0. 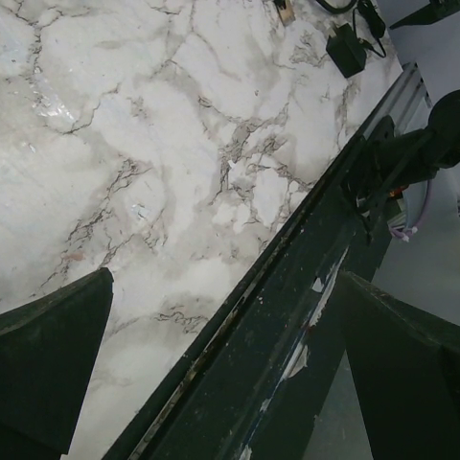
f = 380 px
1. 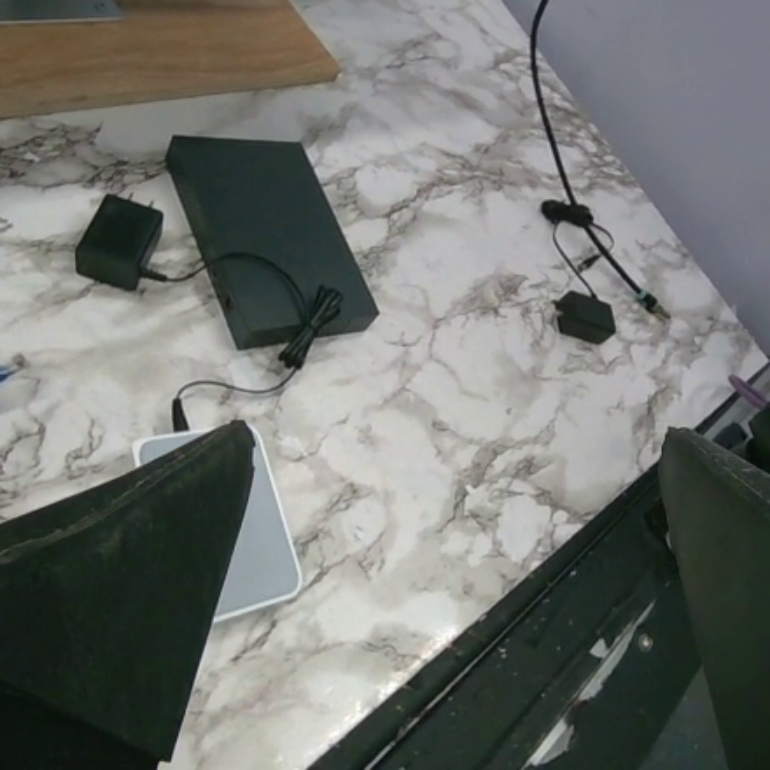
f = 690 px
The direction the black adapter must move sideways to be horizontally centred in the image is right.
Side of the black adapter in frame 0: right.
